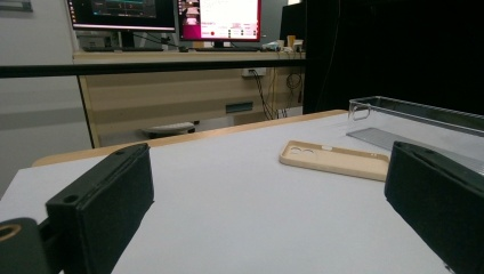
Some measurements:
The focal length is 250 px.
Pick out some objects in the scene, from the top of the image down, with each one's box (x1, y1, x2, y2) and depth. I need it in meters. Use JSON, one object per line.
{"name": "black computer monitor", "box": [177, 0, 261, 47], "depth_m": 1.793}
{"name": "black computer monitor", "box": [66, 0, 176, 47], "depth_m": 1.567}
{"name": "black computer monitor", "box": [280, 1, 306, 47], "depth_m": 2.196}
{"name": "black keyboard", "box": [82, 47, 163, 53], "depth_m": 1.394}
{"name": "black keyboard", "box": [194, 47, 260, 53], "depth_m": 1.825}
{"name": "clear plastic box", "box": [347, 96, 484, 176], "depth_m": 0.471}
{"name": "beige phone case", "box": [280, 140, 389, 182], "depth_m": 0.402}

